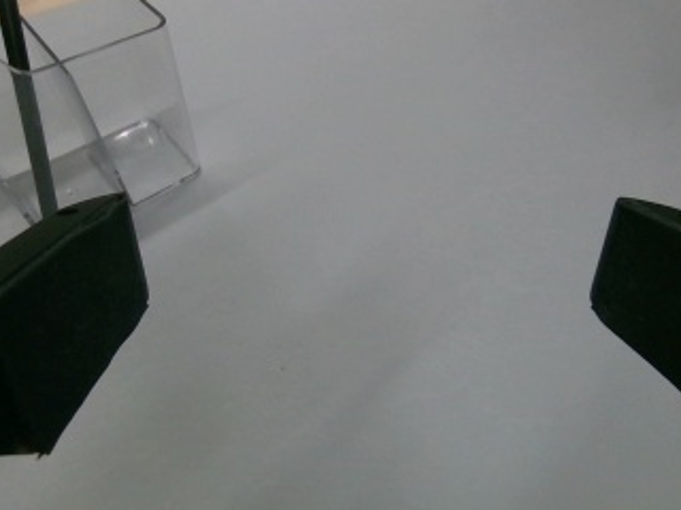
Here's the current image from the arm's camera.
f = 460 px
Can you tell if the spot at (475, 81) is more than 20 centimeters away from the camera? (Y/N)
Y.
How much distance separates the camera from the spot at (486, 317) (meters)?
0.217 meters.
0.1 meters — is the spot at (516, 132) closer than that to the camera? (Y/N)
N.
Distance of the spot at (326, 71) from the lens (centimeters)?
31.4 centimeters.
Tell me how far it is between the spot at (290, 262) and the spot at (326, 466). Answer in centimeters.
9.4 centimeters.
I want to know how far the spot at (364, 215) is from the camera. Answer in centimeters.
24.6 centimeters.
